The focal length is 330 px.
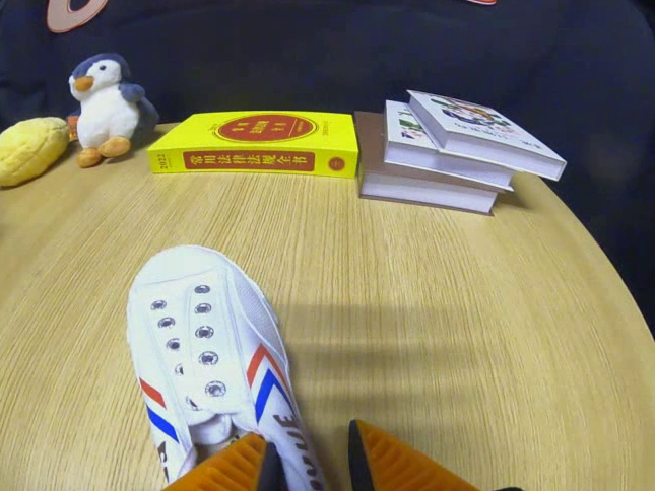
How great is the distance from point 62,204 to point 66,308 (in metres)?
0.219

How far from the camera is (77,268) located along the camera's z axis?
0.238 m

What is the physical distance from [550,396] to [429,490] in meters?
0.166

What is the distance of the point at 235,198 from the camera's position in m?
0.335

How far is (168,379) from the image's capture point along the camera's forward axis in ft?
0.418

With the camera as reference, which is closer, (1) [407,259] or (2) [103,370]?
(2) [103,370]

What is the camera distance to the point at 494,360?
198 mm

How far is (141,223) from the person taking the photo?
0.293 m

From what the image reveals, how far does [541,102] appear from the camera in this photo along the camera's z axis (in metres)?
0.512

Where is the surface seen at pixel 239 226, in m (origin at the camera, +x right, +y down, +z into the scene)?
(-0.079, -0.021, 0.295)

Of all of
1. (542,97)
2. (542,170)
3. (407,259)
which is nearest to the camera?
(407,259)

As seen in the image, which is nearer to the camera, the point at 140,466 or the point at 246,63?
the point at 140,466

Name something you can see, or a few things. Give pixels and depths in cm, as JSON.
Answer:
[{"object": "wooden table", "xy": [460, 341], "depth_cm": 21.0}]

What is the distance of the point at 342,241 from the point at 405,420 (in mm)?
174

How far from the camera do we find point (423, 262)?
0.274m

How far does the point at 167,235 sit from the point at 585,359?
0.388 metres

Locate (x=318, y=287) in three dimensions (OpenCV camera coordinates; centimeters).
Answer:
(-0.7, 3.5, 24.0)

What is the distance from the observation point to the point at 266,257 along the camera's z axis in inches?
10.38
